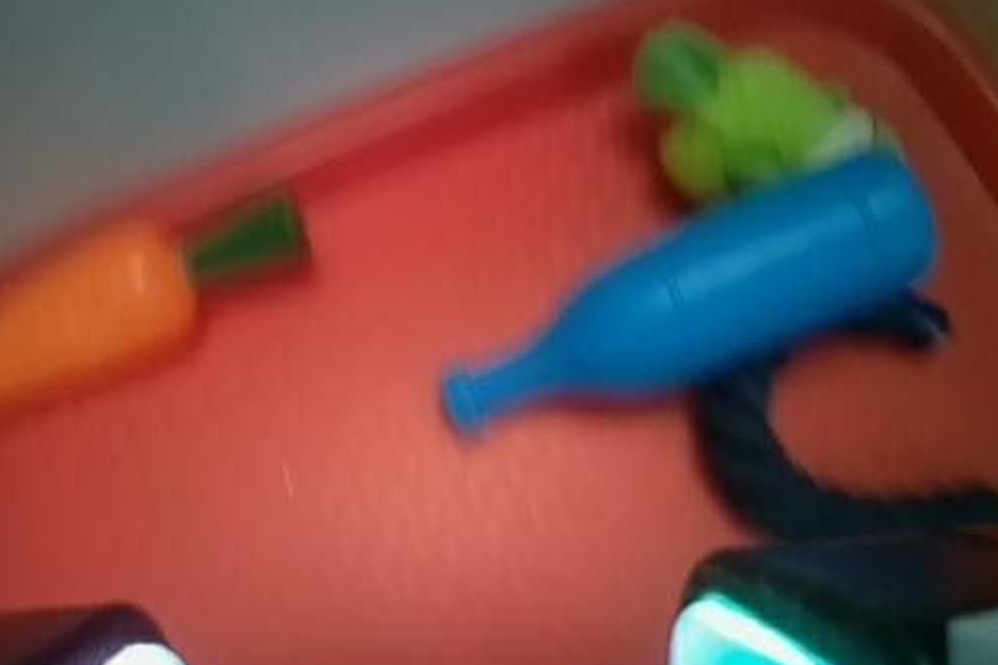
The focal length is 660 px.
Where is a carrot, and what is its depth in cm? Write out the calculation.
Pixel: (107, 305)
Opposite edges: (53, 256), (110, 375)
Apparent size = sqrt((110 - 53)**2 + (375 - 256)**2) = 132 px
True size ~ 3.2 cm
Depth = focal length * true size / apparent size = 660 * 3.2 / 132 = 16.0 cm
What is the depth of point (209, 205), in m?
0.165
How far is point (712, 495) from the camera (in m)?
0.165
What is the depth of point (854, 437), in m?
0.169
